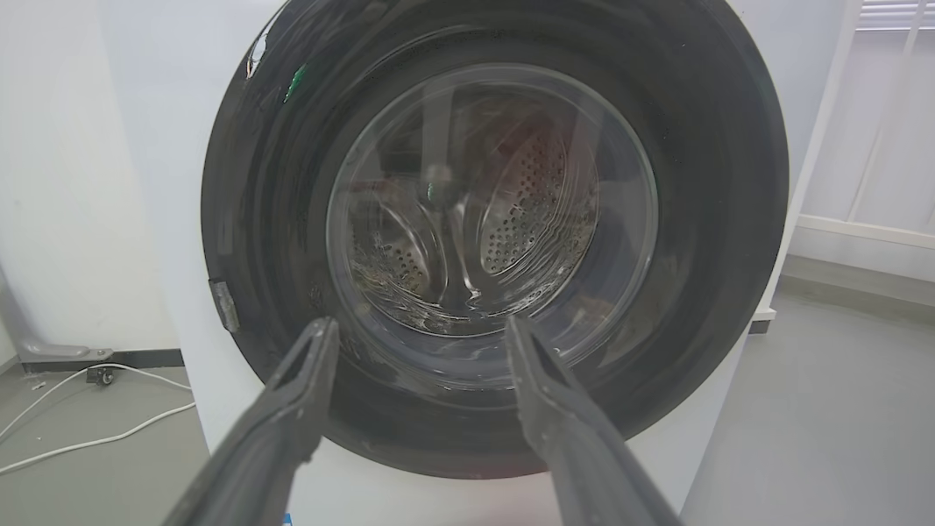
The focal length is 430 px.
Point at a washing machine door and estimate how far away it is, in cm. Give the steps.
Position in the image: (267, 264)
Edges: (202, 239), (781, 239)
Apparent size = 781 - 202 = 579 px
Real size ≈ 48.2 cm
Distance = focal length × real size / apparent size = 430 × 48.2 / 579 = 35.8 cm
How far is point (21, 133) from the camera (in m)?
0.822
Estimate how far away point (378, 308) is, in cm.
45.0
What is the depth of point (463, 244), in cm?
45.4
